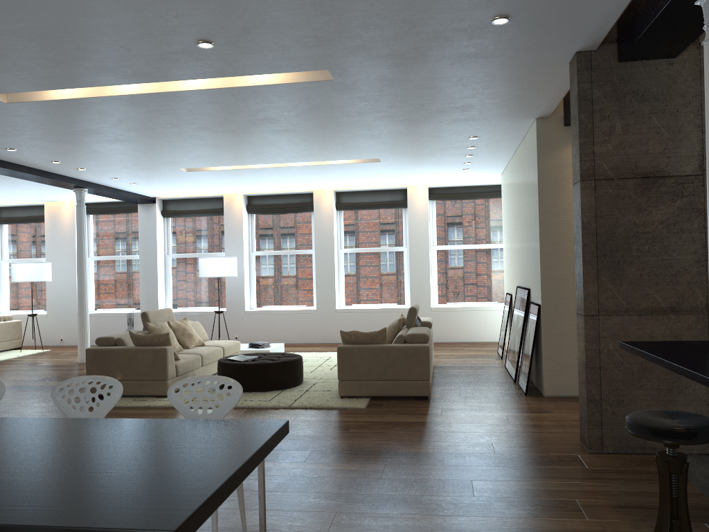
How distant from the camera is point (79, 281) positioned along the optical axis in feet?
33.4

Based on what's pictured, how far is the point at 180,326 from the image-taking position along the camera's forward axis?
855 cm

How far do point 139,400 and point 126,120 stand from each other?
304 cm

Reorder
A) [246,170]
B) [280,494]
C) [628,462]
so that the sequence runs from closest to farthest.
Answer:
[280,494] < [628,462] < [246,170]

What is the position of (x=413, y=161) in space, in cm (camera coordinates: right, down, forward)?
(87, -154, 902)

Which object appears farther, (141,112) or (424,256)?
(424,256)

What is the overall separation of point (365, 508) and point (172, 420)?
1405mm

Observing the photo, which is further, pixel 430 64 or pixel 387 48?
pixel 430 64

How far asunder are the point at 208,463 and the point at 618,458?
338 cm

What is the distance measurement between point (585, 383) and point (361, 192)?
26.7ft

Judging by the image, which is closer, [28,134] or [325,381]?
[28,134]

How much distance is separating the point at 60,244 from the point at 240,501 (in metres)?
11.2

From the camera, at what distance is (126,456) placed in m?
2.27

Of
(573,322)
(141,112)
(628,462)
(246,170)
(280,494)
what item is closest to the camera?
(280,494)

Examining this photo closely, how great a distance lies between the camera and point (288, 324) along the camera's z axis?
39.8 feet

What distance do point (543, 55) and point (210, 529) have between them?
3985 millimetres

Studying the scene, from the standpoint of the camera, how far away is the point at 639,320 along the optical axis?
4514mm

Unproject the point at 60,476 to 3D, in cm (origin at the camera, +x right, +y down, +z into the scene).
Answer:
(-99, 71, 206)

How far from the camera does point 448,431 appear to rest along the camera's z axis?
5.27 m

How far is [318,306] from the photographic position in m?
12.0

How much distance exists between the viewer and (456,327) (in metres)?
11.7

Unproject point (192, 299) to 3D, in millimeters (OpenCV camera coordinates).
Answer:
(-3361, 698, 12765)

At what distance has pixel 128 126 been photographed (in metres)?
6.51
